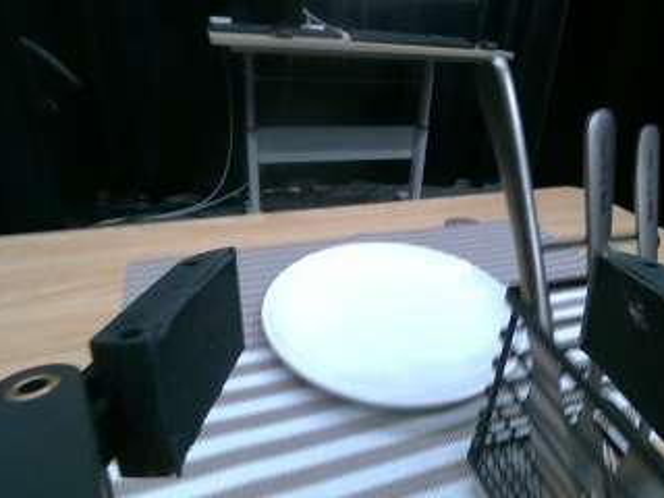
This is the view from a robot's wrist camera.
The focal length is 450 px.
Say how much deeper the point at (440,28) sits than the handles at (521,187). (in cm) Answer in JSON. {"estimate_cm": 177.9}
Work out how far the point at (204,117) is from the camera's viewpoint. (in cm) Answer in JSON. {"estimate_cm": 191.1}
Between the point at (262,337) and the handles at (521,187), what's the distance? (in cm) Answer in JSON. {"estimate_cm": 23.4}
